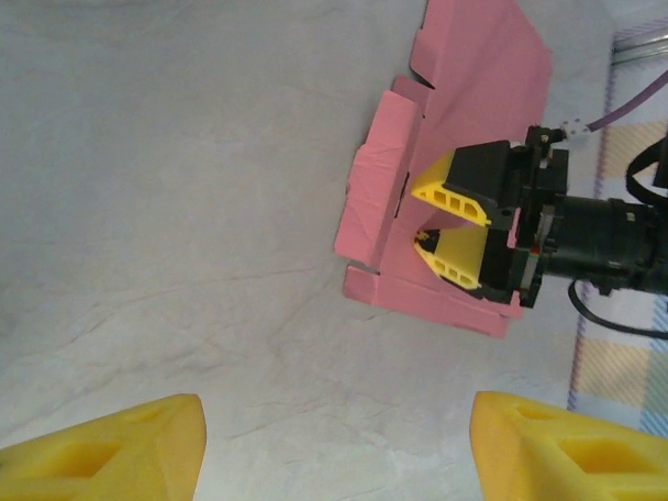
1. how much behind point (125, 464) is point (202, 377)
~0.187 meters
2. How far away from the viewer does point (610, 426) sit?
~0.072 meters
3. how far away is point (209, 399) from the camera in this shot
~0.253 meters
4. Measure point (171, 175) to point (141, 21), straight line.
~0.077 meters
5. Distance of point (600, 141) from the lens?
~0.655 meters
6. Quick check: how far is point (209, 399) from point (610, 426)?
~0.226 meters
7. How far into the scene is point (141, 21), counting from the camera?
~0.215 meters
